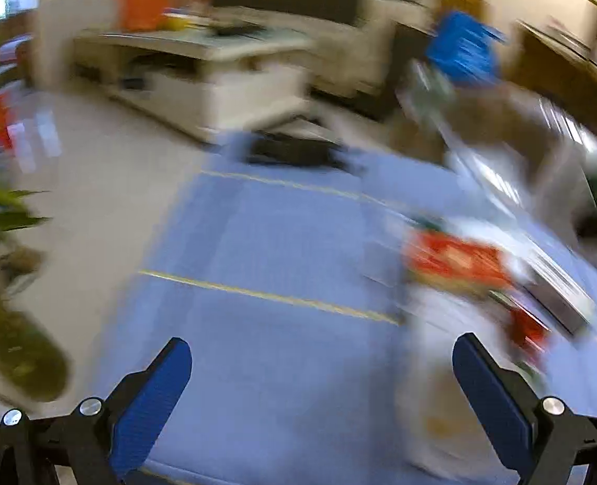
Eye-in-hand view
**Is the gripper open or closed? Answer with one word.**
Open

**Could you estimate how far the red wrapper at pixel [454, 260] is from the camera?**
272 millimetres

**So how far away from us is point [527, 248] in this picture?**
301 millimetres

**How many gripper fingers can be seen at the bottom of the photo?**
Two fingers

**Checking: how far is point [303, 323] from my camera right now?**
242 millimetres

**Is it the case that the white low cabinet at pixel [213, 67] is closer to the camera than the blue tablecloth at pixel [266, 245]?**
no

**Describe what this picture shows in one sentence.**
A blurry view from a gripper shows a table with a blue cover and yellow lines, with red and white items cluttered on its right side and a low white piece of furniture in the background.

